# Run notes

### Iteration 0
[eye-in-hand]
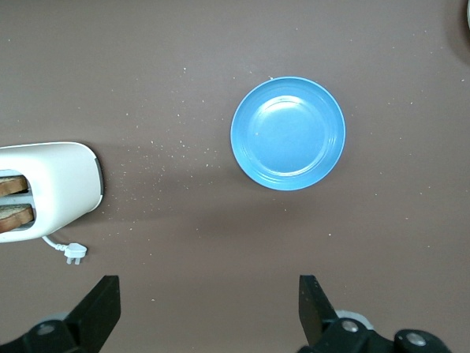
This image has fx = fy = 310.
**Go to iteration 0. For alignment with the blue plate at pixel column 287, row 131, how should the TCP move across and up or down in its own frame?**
Right 0.114 m, up 0.090 m


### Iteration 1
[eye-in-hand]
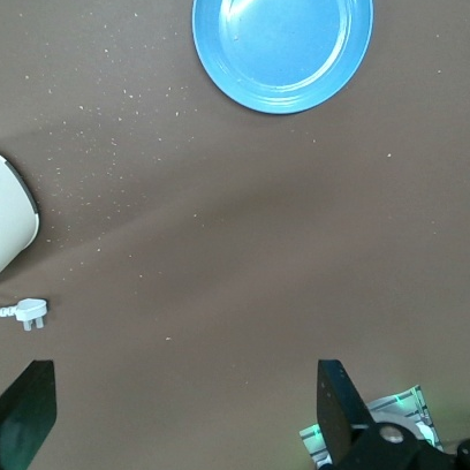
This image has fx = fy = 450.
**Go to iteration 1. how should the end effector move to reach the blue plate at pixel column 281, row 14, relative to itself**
Right 0.083 m, up 0.242 m, forward 0.357 m


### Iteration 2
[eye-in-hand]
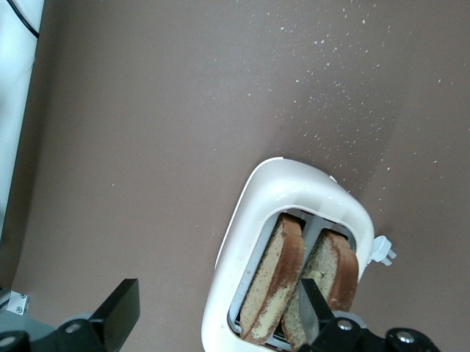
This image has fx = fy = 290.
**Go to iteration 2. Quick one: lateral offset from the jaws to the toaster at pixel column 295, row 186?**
Right 0.062 m


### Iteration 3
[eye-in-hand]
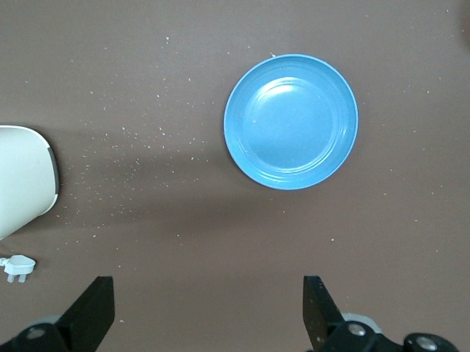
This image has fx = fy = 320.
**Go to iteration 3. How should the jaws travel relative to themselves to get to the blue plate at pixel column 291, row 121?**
Right 0.103 m, up 0.095 m, forward 0.334 m

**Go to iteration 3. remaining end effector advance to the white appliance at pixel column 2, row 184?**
About 0.185 m

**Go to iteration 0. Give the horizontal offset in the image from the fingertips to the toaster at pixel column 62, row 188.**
Left 0.237 m

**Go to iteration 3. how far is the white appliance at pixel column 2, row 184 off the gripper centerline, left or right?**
Left 0.237 m

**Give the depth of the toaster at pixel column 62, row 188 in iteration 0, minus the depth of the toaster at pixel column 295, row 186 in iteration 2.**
0.194 m

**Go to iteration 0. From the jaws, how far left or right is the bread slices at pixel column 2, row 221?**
Left 0.282 m

